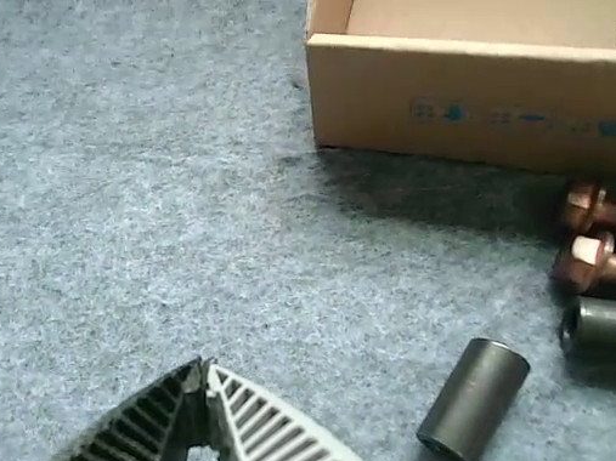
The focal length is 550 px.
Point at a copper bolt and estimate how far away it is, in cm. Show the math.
Position in the image: (587, 209)
Opposite edges: (592, 182), (592, 226)
Apparent size = 226 - 182 = 44 px
Real size ≈ 1.3 cm
Depth = focal length · real size / apparent size = 550 · 1.3 / 44 = 16.2 cm
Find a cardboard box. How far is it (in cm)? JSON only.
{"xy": [495, 81], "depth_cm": 15.7}
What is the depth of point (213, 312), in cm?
19.2
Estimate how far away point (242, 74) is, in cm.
23.0
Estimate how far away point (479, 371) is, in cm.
15.3
